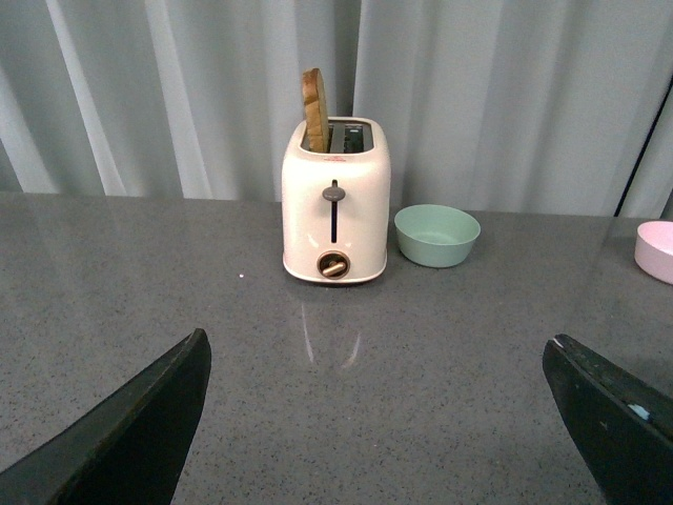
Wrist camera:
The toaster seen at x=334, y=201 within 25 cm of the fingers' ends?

no

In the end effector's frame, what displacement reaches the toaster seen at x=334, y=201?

1.0 cm to the left; 10.5 cm down; 34.7 cm forward

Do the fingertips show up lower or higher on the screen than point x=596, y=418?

higher

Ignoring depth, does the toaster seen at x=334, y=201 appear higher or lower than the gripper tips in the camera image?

higher

